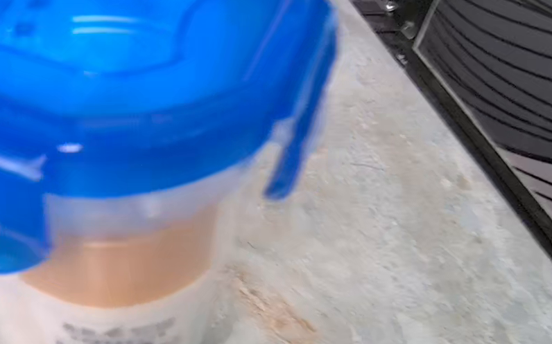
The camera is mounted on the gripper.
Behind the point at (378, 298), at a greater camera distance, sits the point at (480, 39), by 7.0 in.
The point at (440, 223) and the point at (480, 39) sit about 7.0 in from each other.
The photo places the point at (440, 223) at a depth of 11.6 in.
